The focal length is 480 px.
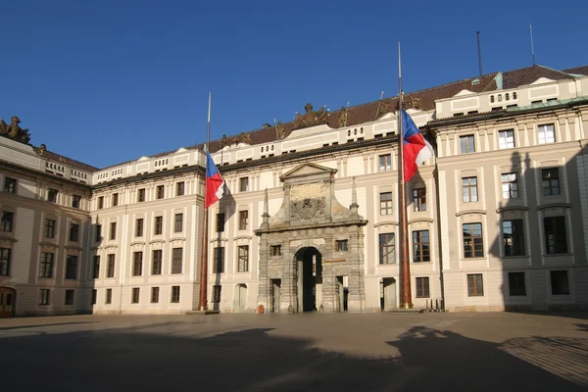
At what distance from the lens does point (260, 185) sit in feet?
150

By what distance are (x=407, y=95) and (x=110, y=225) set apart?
111 ft

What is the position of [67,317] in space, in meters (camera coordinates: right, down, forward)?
(-20.06, 10.70, 42.22)

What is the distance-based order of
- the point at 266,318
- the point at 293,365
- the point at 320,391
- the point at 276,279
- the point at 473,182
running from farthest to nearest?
the point at 276,279 > the point at 473,182 > the point at 266,318 > the point at 293,365 > the point at 320,391

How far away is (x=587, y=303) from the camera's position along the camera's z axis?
99.6 feet

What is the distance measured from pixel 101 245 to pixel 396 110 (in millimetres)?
33997

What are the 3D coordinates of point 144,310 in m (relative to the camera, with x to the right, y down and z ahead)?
(-14.67, 11.21, 46.88)

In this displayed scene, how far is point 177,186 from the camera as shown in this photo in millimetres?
48500

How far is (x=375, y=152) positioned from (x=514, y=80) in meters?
12.8

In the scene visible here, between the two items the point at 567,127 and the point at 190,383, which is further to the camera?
the point at 567,127

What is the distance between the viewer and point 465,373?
30.8ft

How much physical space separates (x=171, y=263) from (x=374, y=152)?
73.4ft

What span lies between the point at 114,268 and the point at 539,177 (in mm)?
40914

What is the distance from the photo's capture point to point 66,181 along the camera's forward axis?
167 ft

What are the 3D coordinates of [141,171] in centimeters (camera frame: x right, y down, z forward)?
(-1639, -258, 5138)

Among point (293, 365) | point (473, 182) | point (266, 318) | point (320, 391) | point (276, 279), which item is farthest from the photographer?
point (276, 279)

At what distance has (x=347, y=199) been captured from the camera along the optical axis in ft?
134

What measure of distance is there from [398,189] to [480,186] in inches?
246

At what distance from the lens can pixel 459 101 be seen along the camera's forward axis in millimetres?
36531

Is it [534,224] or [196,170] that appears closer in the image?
[534,224]

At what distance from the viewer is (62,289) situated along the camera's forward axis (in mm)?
49062

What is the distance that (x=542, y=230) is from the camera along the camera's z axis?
106 feet

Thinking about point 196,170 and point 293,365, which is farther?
point 196,170
